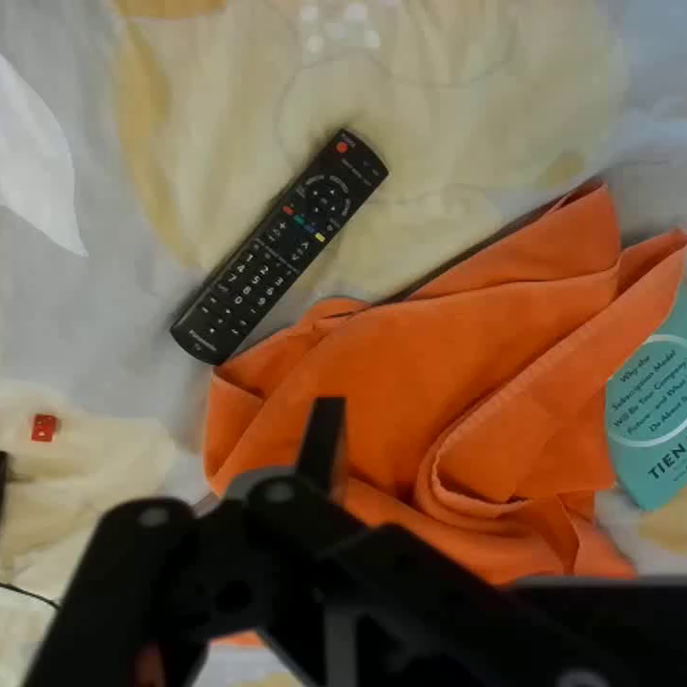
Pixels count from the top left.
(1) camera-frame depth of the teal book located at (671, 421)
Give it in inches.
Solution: ~25.7 inches.
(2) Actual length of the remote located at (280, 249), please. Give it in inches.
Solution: ~8.3 inches.
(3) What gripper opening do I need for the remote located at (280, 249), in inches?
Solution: ~1.9 inches.
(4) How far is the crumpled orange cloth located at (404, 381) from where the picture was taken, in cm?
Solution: ~56.5 centimetres.
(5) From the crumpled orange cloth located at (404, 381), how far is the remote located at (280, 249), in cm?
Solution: ~14.3 centimetres.
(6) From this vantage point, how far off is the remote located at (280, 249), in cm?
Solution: ~52.9 centimetres.
